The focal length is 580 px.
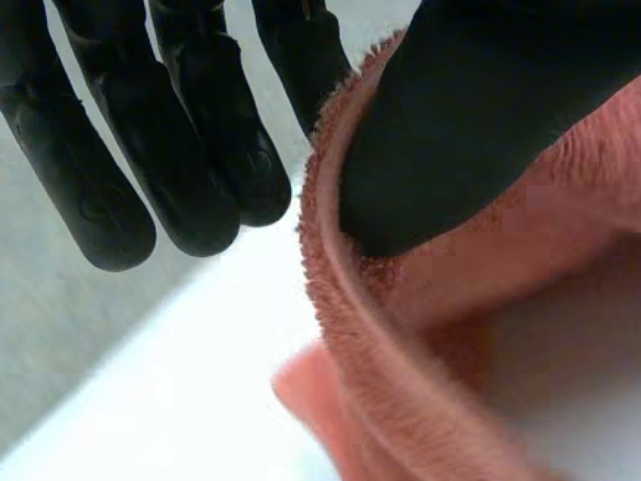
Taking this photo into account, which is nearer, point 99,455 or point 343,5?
point 99,455

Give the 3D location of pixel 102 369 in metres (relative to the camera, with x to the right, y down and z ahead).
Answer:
(-0.268, 0.159, 0.682)

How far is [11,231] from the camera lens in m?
0.617

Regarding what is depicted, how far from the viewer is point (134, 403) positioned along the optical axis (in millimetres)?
569

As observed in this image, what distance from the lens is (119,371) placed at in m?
0.656

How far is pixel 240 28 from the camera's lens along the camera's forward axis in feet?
2.425

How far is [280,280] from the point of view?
0.608 m

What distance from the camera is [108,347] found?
0.685 metres

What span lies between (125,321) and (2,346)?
0.142 metres

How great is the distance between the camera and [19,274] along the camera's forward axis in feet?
2.051

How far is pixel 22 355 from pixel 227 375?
0.286m

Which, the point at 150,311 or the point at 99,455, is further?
the point at 150,311

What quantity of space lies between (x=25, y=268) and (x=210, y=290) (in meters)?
0.215

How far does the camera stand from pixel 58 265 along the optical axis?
0.646 m

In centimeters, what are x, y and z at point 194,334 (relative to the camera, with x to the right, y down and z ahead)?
(-13.8, 10.3, 61.9)

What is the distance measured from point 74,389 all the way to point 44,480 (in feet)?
0.448

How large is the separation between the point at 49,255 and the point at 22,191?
77 mm

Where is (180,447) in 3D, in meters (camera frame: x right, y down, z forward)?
(-0.116, 0.172, 0.463)

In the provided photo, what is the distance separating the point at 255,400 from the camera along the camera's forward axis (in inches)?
18.07

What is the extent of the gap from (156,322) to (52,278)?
137mm
